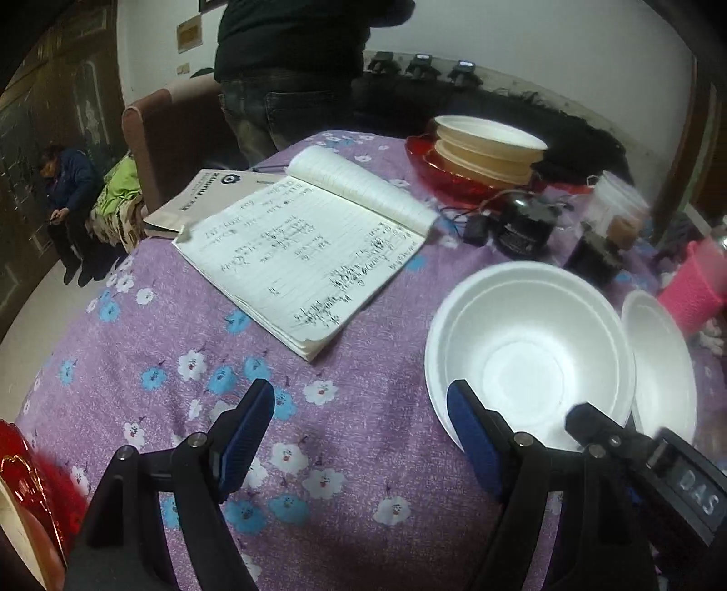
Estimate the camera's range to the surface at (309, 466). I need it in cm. 13.2
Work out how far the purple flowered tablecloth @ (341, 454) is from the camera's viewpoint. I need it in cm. 13.7
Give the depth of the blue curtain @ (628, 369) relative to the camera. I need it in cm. can't see any blue curtain
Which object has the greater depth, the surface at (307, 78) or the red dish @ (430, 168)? surface at (307, 78)
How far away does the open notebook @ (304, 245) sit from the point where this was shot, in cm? 23.3
